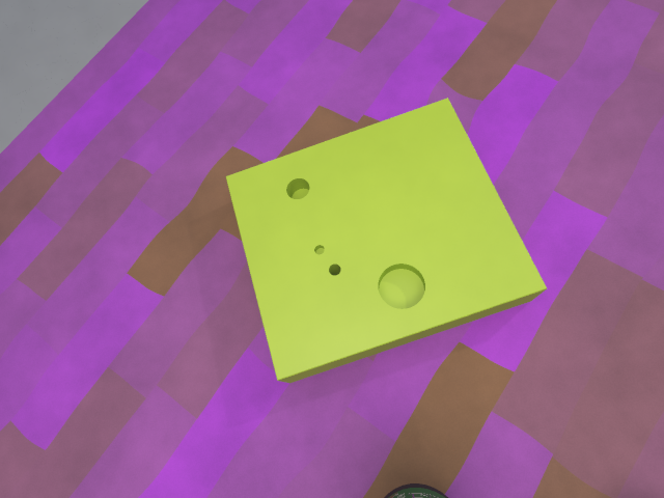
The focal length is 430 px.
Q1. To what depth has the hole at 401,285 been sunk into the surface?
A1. 0.01 metres

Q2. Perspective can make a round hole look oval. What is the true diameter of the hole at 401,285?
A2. 0.03 metres

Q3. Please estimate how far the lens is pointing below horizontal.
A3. 69 deg

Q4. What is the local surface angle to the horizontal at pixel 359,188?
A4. 0 deg

